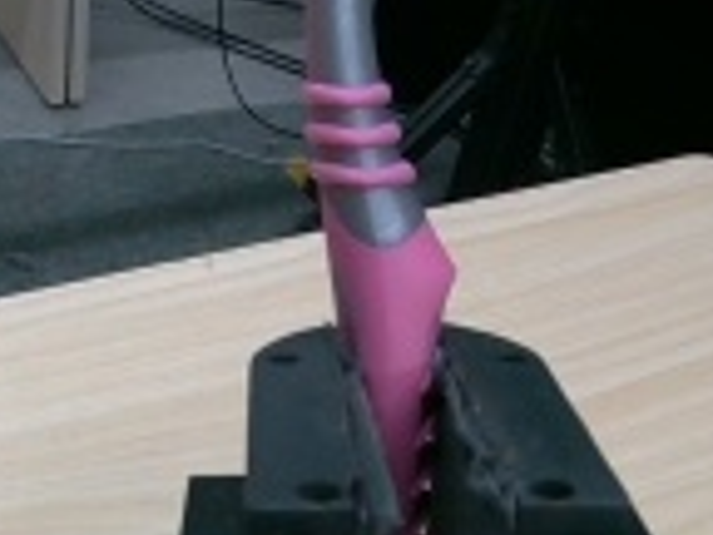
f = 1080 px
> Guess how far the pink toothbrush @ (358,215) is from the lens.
9.2 centimeters
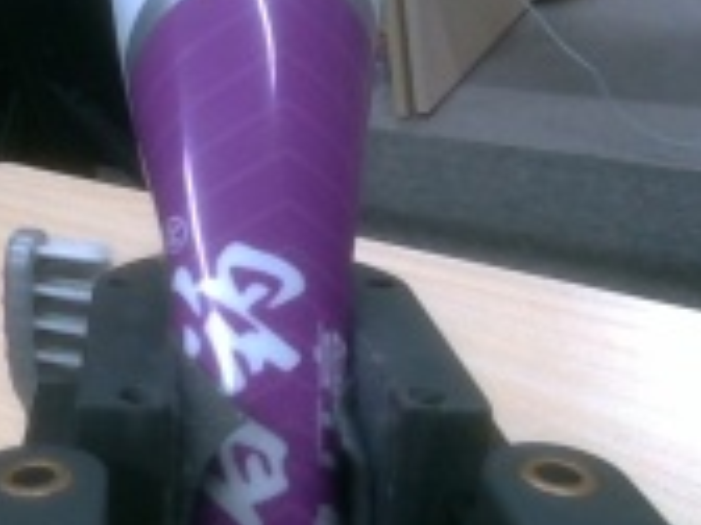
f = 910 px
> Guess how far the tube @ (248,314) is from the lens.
8.6 centimeters
